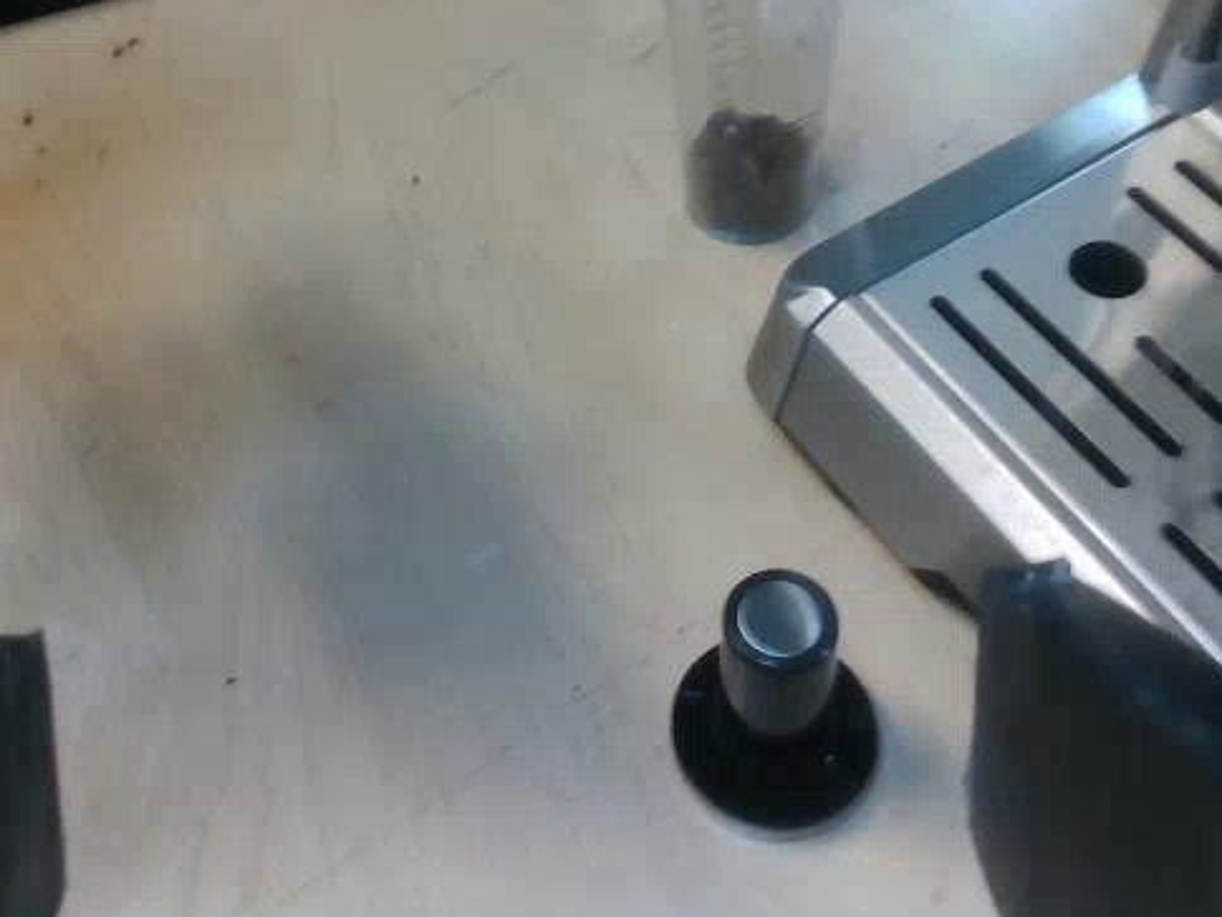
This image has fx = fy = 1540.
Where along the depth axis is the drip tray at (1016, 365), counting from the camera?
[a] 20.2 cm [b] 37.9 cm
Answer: b
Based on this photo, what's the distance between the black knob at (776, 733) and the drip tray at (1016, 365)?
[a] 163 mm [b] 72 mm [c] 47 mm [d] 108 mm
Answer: d
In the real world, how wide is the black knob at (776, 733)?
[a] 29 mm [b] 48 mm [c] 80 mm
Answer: b
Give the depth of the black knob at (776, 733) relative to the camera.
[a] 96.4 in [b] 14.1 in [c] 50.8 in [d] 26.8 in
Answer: b
